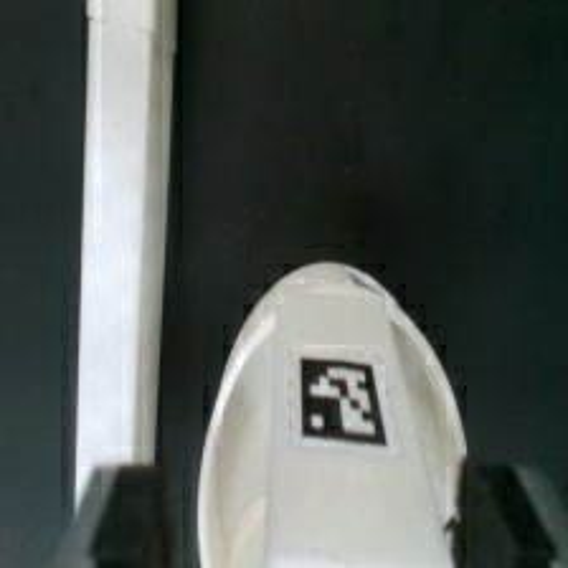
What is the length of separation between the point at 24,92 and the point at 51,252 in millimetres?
37

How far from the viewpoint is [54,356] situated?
17.0 cm

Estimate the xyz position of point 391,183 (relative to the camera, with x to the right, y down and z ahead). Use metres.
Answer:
(0.043, -0.023, 0.168)

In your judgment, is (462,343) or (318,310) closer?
(318,310)

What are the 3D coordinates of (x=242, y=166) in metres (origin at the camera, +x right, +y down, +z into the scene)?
(-0.019, -0.026, 0.165)

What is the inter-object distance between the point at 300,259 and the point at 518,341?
9.8 centimetres

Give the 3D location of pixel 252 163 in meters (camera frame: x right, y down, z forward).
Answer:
(-0.015, -0.027, 0.165)

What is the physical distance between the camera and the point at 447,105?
0.165 meters

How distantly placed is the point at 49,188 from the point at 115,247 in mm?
50

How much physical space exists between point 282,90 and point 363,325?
7.1 cm

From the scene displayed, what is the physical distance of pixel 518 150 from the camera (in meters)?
0.168

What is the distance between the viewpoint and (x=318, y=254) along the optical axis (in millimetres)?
170

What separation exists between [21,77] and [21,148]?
0.016m

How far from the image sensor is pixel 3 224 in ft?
0.539

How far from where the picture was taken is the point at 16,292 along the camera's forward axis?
0.548 ft

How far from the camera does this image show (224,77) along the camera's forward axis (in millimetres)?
162

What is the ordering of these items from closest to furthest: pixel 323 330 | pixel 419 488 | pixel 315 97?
1. pixel 419 488
2. pixel 323 330
3. pixel 315 97

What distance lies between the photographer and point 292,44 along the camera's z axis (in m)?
0.161

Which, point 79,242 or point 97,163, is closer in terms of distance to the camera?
point 97,163

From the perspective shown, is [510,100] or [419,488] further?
[510,100]

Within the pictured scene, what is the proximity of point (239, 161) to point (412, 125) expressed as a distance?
0.235 feet

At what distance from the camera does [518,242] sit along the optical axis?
17.2 centimetres

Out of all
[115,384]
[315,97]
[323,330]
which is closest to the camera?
[323,330]
